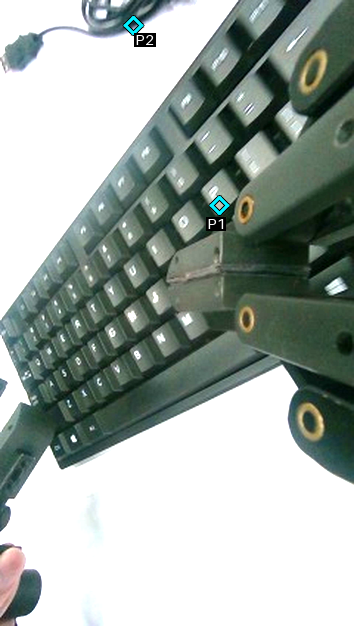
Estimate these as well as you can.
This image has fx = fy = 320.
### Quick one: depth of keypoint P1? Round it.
13 cm.

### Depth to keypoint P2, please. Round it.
17 cm.

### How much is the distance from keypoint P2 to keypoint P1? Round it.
13 cm.

